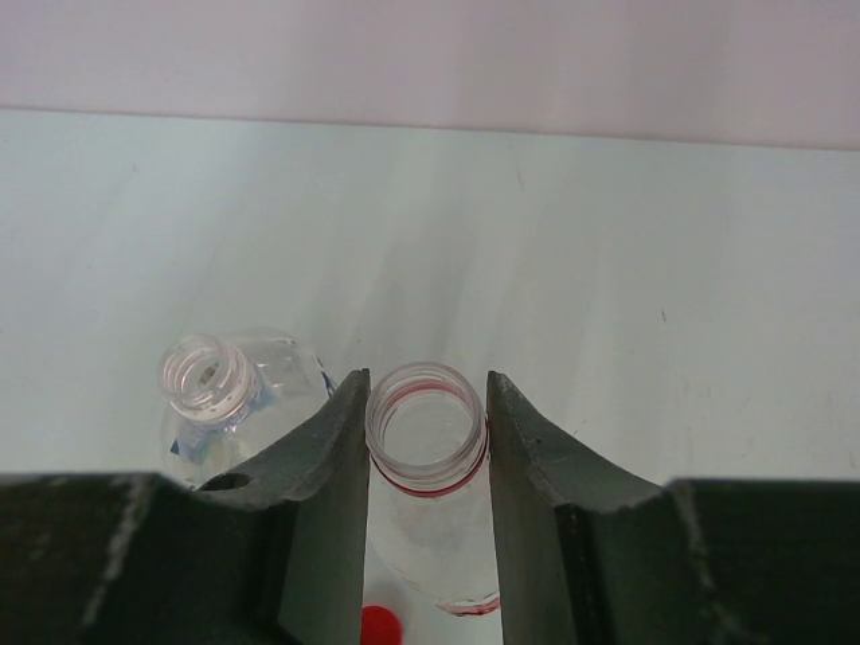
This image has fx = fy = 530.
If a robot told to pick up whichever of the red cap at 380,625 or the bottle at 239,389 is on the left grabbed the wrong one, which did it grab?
The red cap

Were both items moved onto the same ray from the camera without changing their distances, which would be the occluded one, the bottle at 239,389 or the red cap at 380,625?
The red cap

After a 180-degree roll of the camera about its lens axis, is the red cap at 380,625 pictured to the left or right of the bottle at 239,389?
Left

